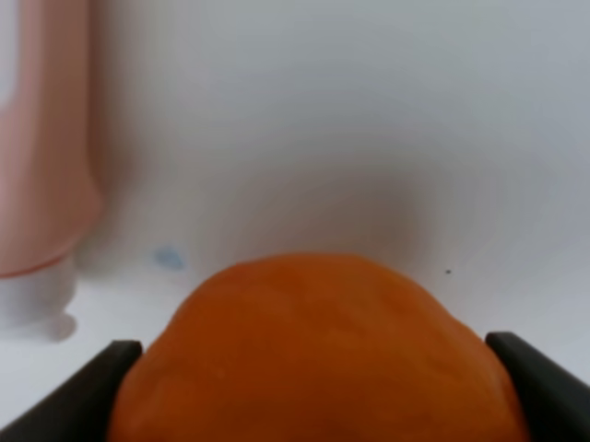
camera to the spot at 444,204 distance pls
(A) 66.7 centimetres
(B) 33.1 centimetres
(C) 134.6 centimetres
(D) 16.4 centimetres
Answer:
D
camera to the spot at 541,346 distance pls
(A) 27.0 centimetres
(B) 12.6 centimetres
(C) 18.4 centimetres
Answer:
C
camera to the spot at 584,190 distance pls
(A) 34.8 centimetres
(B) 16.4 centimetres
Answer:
B
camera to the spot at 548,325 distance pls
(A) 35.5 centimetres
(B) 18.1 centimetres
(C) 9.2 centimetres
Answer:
B
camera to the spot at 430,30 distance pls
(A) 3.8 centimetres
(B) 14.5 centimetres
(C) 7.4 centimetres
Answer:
B
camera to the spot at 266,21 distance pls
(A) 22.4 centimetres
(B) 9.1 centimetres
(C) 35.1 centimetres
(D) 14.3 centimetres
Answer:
D
